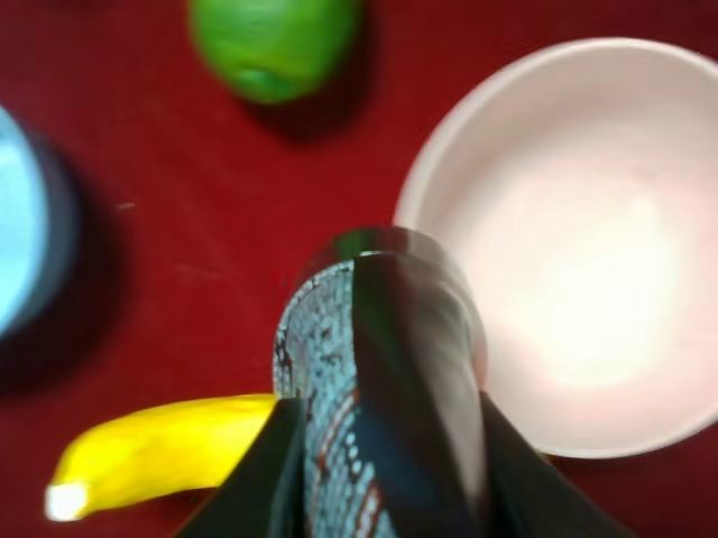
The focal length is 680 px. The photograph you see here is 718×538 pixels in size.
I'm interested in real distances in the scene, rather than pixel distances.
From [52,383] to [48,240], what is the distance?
0.285ft

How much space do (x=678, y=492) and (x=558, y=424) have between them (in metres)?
0.111

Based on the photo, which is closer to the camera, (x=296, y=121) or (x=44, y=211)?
(x=44, y=211)

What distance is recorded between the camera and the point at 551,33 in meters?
0.313

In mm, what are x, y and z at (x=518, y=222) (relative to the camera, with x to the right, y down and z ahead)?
(72, -22, 312)

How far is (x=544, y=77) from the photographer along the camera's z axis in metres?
0.251

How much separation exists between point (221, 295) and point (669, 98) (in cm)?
20.5

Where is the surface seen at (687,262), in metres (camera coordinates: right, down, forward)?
(0.140, -0.003, 0.296)

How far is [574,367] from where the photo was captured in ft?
0.997

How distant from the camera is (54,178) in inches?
10.75

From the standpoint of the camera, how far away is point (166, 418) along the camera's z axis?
0.887ft

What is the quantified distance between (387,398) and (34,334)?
27.3 cm

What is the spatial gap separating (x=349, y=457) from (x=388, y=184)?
24.3 centimetres

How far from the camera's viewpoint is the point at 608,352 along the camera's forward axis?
30.4cm

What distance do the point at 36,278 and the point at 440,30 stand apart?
19.9 cm

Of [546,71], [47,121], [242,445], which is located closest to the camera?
[546,71]

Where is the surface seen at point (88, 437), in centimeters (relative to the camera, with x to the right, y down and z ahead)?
(-10.3, 6.3, 26.0)

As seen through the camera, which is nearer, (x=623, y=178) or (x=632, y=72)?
(x=632, y=72)

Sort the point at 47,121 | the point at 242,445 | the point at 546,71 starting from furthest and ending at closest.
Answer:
1. the point at 47,121
2. the point at 242,445
3. the point at 546,71

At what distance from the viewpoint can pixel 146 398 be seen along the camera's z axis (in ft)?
1.036

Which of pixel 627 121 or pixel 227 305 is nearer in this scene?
pixel 627 121

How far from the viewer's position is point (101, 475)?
0.246 m

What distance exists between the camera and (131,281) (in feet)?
1.023
